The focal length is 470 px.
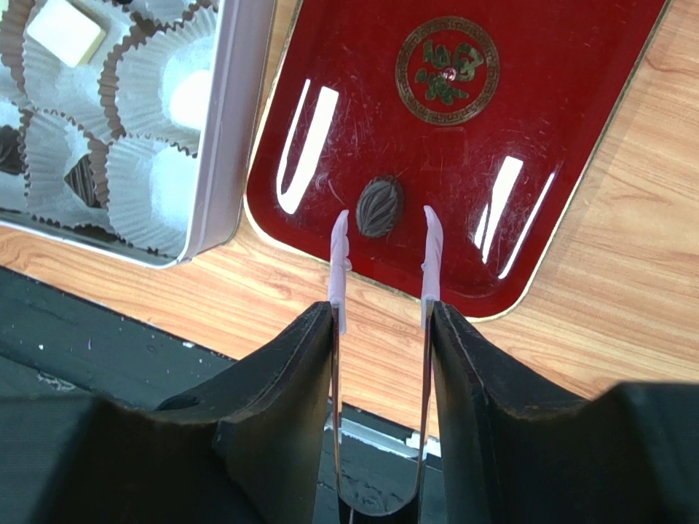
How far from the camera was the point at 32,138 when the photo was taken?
27.3cm

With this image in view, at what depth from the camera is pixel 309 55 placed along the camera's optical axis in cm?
25.8

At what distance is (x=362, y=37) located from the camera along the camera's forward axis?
25.2 cm

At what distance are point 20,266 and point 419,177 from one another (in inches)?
10.80

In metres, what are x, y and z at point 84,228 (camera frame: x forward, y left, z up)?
(0.274, 0.149, 0.019)

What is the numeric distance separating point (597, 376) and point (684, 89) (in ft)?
0.545

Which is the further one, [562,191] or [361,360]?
[361,360]

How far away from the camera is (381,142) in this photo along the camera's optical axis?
0.263 metres

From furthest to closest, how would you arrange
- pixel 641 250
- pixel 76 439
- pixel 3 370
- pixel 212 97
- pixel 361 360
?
pixel 3 370 > pixel 361 360 > pixel 641 250 > pixel 212 97 > pixel 76 439

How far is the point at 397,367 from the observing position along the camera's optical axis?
0.969 ft

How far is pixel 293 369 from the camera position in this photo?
0.093 metres

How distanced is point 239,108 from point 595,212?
0.202m

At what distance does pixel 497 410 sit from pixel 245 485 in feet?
0.115

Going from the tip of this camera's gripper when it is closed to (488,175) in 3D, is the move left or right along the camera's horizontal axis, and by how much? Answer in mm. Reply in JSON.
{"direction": "right", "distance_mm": 68}

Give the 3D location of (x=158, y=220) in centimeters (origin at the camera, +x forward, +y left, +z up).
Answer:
(28.8, 11.4, 2.5)

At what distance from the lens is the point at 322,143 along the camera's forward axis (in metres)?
0.269

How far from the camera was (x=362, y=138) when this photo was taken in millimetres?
264

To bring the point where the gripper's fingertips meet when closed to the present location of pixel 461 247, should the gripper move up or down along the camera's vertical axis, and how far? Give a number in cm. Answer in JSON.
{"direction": "up", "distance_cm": 2.5}

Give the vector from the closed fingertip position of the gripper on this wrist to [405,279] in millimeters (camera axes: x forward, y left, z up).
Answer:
(124, -24, 7)

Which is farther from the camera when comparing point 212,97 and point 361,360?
point 361,360

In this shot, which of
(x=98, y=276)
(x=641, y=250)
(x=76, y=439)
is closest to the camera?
(x=76, y=439)

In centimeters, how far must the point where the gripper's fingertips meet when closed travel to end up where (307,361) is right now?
4.8

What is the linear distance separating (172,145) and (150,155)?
0.084 ft

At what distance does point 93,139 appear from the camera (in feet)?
0.852

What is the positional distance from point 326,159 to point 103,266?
0.168 meters

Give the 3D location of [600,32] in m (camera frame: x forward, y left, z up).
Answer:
(0.230, -0.128, 0.118)
